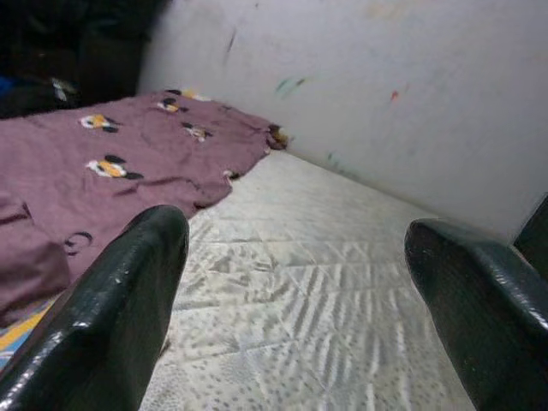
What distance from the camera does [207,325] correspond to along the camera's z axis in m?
0.55

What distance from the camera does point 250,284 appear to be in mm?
673

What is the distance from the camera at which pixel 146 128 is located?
45.69 inches

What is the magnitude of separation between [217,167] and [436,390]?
2.573 ft

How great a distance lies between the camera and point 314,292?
0.71 meters

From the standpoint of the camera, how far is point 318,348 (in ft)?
1.92

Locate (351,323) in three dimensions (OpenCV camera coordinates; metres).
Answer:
(0.142, 0.225, 0.667)

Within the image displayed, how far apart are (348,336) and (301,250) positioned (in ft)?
0.85

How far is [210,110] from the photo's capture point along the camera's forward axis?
1452 mm

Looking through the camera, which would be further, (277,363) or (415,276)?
(277,363)

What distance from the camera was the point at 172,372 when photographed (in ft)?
1.52

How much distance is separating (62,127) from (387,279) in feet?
3.22

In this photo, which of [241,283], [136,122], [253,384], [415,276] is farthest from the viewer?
[136,122]

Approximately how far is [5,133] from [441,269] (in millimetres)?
1077

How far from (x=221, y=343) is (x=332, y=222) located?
0.59 meters

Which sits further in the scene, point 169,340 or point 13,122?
point 13,122

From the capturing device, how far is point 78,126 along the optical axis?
3.360ft

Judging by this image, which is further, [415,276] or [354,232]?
[354,232]

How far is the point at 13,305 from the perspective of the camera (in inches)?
17.74

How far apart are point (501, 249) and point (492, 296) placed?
0.01 meters

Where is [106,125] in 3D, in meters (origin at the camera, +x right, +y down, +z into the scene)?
(-0.534, -0.252, 1.088)

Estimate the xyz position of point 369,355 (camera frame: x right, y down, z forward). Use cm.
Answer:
(16.1, 26.1, 60.7)

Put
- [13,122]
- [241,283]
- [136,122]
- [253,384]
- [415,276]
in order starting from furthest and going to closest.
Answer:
[136,122] → [13,122] → [241,283] → [253,384] → [415,276]
